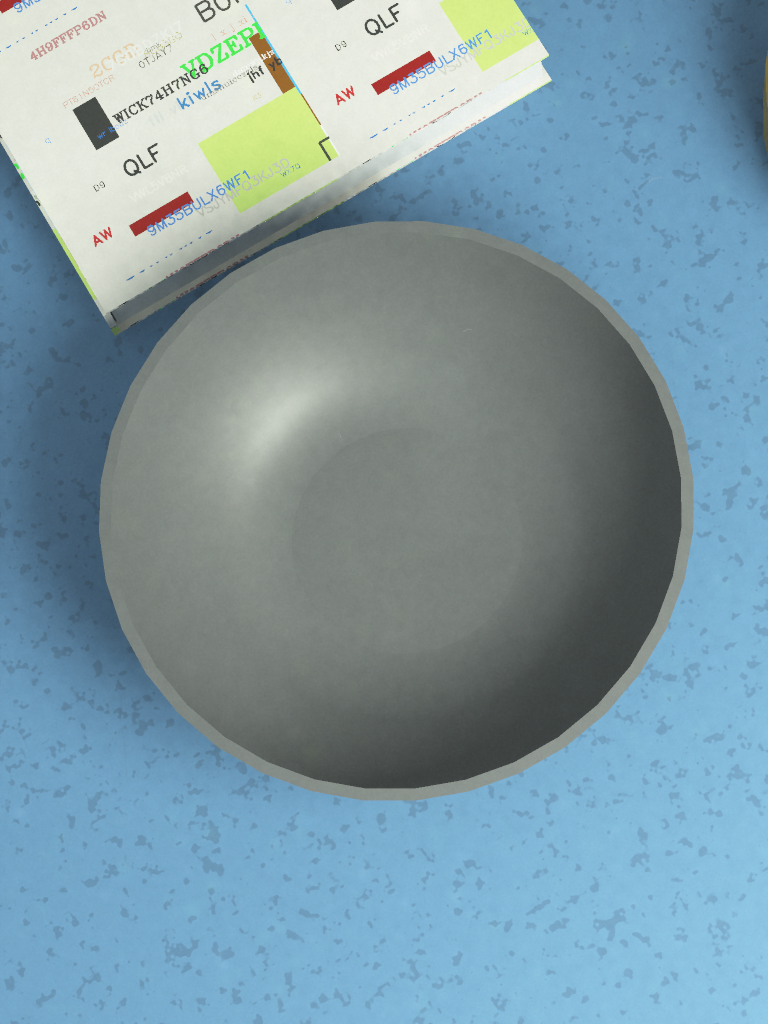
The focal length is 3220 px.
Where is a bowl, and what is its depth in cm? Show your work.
Location: (396, 510)
Edge pixels: (100, 511), (692, 511)
Size in the image = 692 - 100 = 592 px
Real size: about 14.8 cm
Distance from the camera = focal length * real size / size in the image = 3220 * 14.8 / 592 = 80.5 cm
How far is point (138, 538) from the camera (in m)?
0.819
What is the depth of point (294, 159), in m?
0.852
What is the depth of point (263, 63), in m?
0.859
